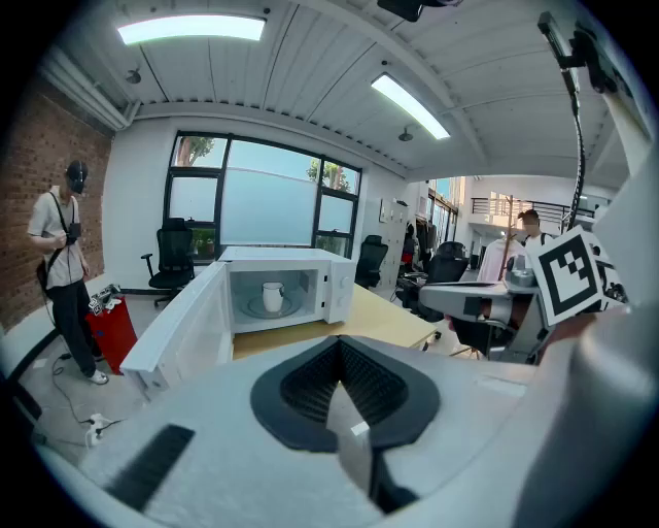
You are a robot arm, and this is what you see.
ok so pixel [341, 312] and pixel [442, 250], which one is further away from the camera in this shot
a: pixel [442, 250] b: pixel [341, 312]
a
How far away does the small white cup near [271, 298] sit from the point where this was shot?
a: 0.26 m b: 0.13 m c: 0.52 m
c
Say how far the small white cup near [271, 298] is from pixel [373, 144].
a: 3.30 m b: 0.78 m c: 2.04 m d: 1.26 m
a
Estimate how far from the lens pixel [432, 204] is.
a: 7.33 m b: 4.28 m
b
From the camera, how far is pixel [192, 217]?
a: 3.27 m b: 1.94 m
b
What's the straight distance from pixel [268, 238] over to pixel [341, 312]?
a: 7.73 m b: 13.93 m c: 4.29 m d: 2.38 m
d
